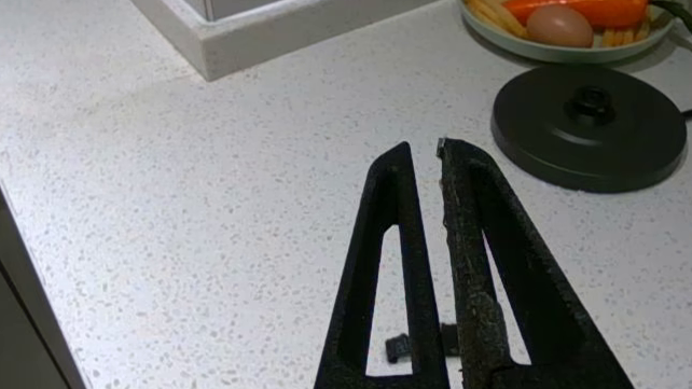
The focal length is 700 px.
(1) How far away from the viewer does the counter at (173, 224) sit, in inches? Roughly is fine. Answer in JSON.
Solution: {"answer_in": 18}
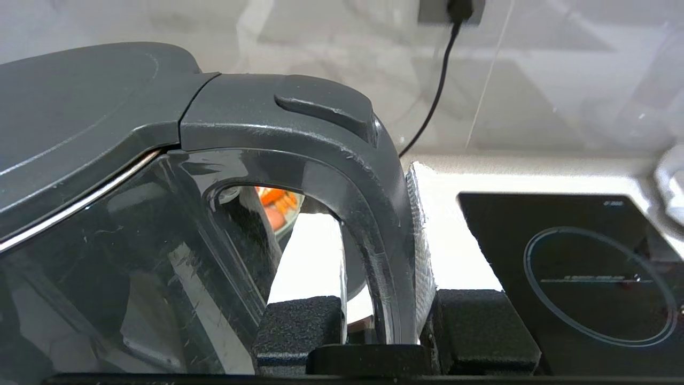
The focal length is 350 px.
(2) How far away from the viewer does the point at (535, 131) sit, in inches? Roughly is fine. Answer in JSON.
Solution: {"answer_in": 24}
